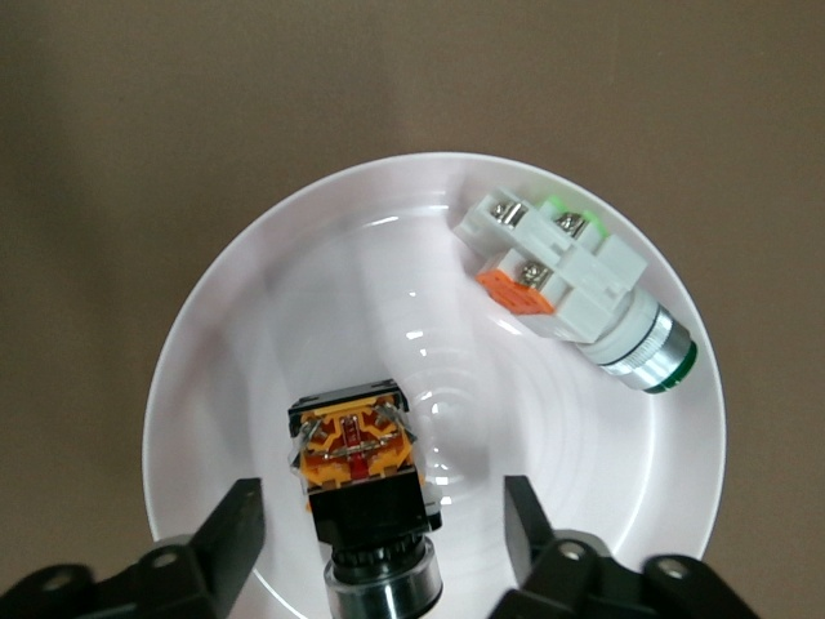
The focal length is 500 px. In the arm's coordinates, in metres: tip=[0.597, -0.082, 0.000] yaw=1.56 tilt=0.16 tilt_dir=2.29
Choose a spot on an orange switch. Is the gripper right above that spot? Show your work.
Orange switch: pixel (361, 466)
Spot straight below the gripper: (382, 493)
Offset right in the picture ≈ -0.007 m
Offset up in the picture ≈ 0.016 m
Picture right, in the arm's axes = (cos(yaw), sin(yaw)) = (cos(1.56), sin(1.56)) = (0.011, 1.000)
Picture up, in the arm's axes = (-sin(yaw), cos(yaw)) = (-1.000, 0.011)
Move = offset right * picture right + offset up * picture up = -0.007 * (0.011, 1.000) + 0.016 * (-1.000, 0.011) = (-0.016, -0.007) m
Goal = tip + move = (0.597, -0.082) + (-0.016, -0.007) = (0.581, -0.089) m
Length of the move = sqrt((-0.016)^2 + (-0.007)^2) = 0.017 m
Lined up (within 0.02 m)? 0.017 < 0.02, so yes
